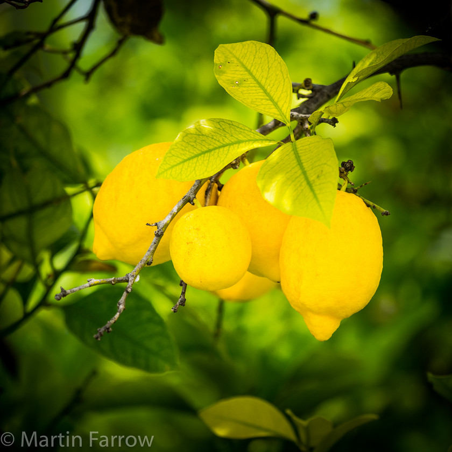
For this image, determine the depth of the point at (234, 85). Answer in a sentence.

From the lens, the point at (234, 85) is about 42.2 cm away.

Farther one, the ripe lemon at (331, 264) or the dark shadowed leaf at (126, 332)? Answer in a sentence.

Between the ripe lemon at (331, 264) and the dark shadowed leaf at (126, 332), the object deeper in the scene is the dark shadowed leaf.

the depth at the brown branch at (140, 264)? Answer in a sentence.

Seen from the camera, the brown branch at (140, 264) lies at a depth of 39.3 cm.

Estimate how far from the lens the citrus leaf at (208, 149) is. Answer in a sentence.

The estimated depth of the citrus leaf at (208, 149) from the camera is 41.3 cm.

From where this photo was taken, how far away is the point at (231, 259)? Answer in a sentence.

The distance between the lens and the point at (231, 259) is 40.6 cm.

